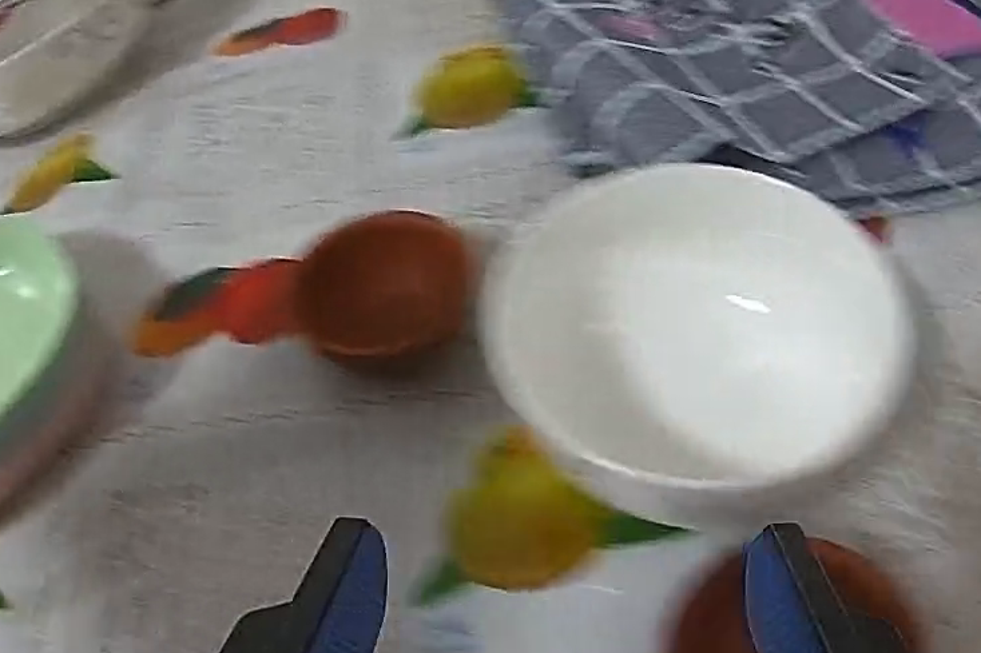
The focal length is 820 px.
If you need the shorter item, which of the smaller brown bowl at pixel column 382, row 285 or the white bowl at pixel column 701, row 339 should you not choose?

The white bowl.

In a largest-first ranking, would it be wrong to place the white bowl at pixel column 701, row 339 ahead of the smaller brown bowl at pixel column 382, row 285?

No.

